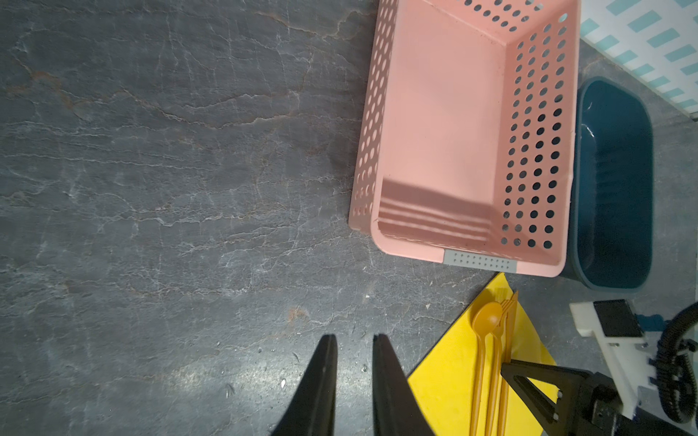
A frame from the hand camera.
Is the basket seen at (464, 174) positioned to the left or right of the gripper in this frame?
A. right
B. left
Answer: A
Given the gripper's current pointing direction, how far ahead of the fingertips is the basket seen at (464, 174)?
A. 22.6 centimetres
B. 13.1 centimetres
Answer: A
